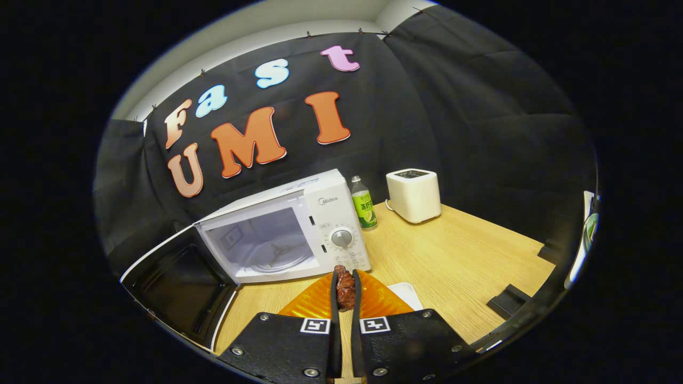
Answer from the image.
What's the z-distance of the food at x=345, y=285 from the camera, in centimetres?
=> It's roughly 10.8 cm from the lens.
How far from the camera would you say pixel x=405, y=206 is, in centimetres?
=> 52.3 cm from the camera.
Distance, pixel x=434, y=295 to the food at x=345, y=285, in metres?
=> 0.243 m or so.
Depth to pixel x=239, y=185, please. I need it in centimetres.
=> 71.5 cm, roughly.
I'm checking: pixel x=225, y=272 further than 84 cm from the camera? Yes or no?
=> No.
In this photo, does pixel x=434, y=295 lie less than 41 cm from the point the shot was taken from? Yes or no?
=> Yes.
